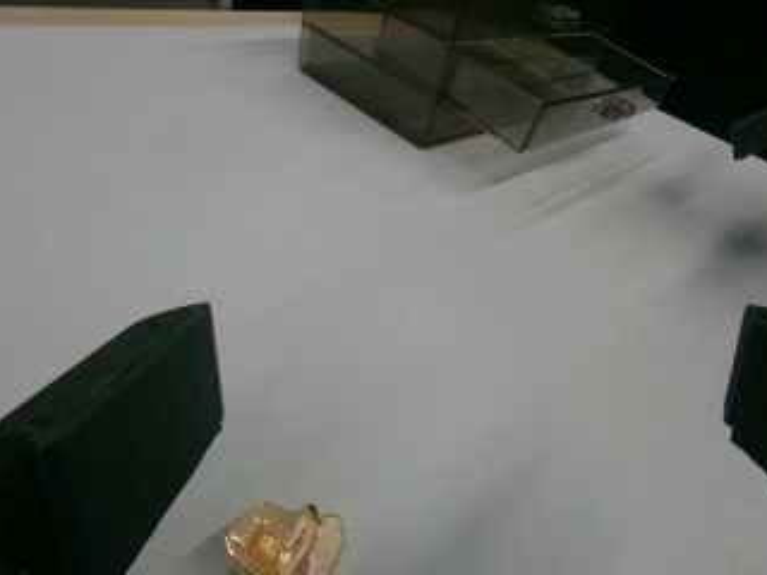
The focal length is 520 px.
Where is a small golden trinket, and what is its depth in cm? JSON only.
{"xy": [281, 540], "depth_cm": 13.8}
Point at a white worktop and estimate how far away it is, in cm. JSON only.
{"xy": [375, 274], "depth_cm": 24.4}
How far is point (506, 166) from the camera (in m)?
0.363
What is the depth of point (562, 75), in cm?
42.4
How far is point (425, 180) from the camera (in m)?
0.319
